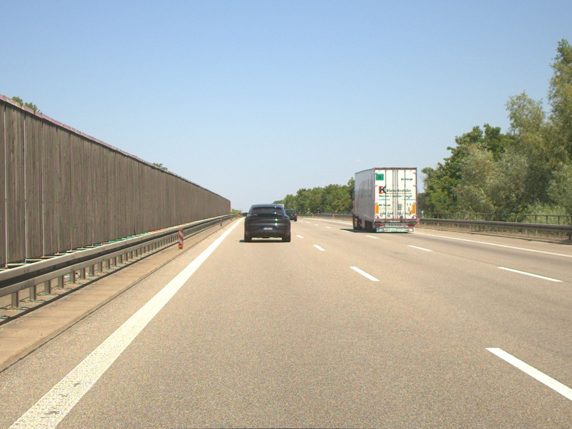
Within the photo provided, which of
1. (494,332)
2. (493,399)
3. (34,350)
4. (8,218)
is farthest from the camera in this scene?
(8,218)

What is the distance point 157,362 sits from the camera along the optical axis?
1198 centimetres

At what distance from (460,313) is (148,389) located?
8736 mm

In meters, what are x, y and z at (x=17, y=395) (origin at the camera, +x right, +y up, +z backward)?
(-2.16, -1.45, -9.84)

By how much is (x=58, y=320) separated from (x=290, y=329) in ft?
9.63

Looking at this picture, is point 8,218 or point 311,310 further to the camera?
point 8,218

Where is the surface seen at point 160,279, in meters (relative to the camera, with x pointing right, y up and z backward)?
(-2.66, -1.37, -26.01)

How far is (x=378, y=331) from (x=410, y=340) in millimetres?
1013

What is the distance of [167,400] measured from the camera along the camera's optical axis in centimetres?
964

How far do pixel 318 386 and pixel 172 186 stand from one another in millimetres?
48435

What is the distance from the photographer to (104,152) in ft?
111

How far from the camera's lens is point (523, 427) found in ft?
28.4

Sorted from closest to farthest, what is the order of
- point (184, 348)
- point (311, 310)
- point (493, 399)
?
point (493, 399), point (184, 348), point (311, 310)

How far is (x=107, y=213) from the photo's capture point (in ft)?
112

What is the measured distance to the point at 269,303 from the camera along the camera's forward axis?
1953 cm

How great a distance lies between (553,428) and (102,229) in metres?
25.8

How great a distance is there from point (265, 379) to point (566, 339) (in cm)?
516

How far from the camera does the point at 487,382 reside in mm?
10882

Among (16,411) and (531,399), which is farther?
(531,399)

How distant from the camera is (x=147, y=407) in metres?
9.31

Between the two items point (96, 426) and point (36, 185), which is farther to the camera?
point (36, 185)

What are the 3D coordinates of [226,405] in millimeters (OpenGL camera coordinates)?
(-460, -1455, -9410)

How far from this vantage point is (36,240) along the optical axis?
23.5 meters
